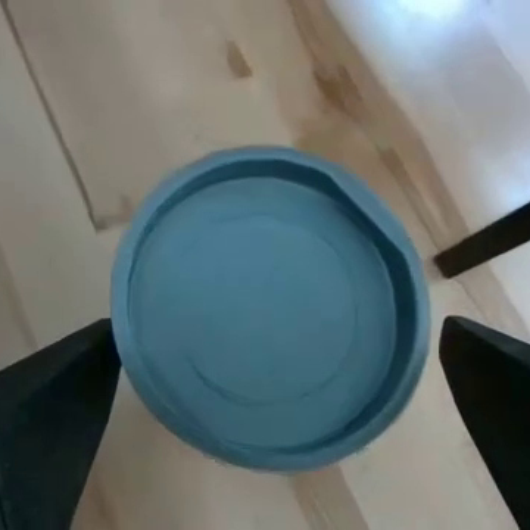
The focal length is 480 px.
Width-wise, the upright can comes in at 6.3 cm.
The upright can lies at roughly 9.4 cm from the camera.
